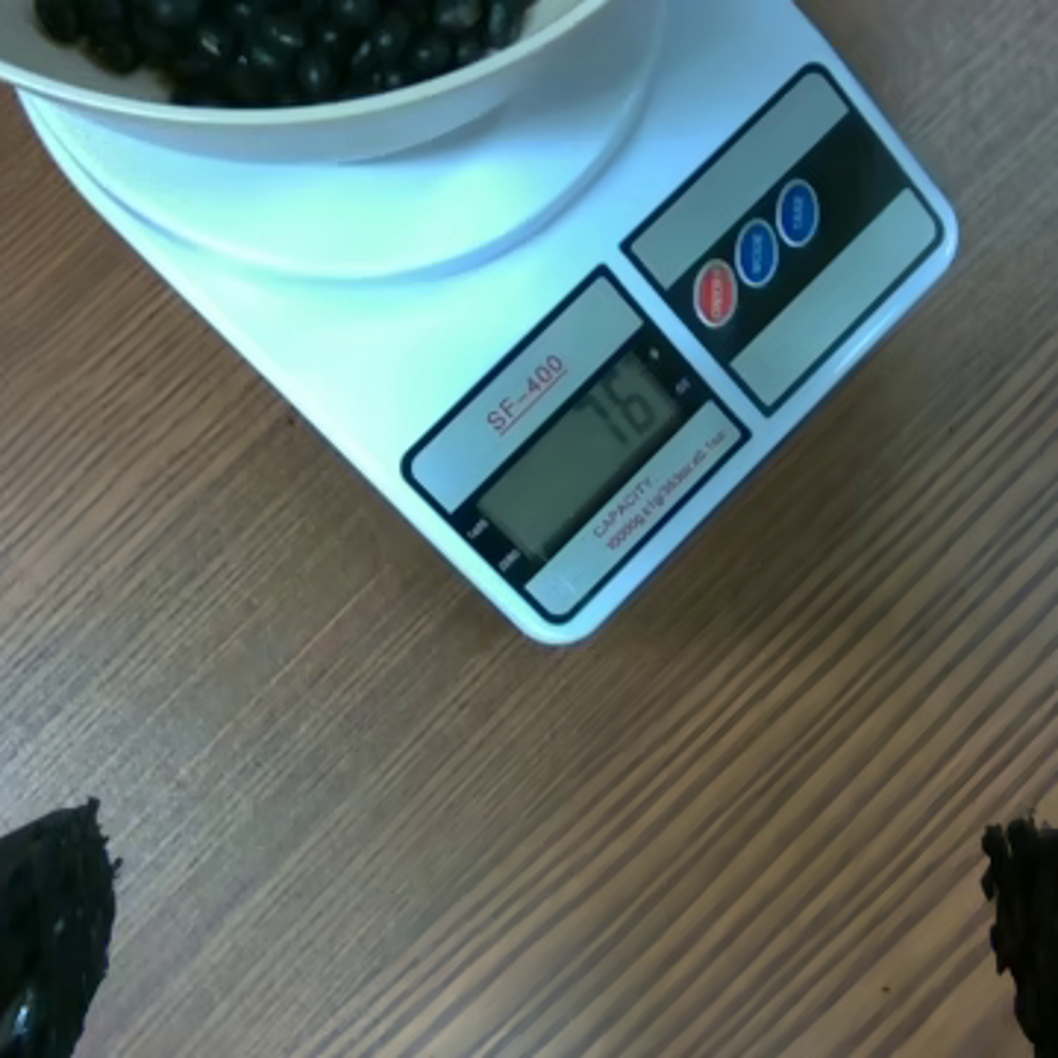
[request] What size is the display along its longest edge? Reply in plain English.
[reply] At its longest, the display measures roughly 5.1 centimeters.
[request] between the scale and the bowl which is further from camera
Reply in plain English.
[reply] Comparing how far the scale and the bowl are from the camera, the farther is the scale.
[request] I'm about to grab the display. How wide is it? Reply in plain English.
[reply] A gripper closing on the display needs an opening of about 1.9 centimeters.
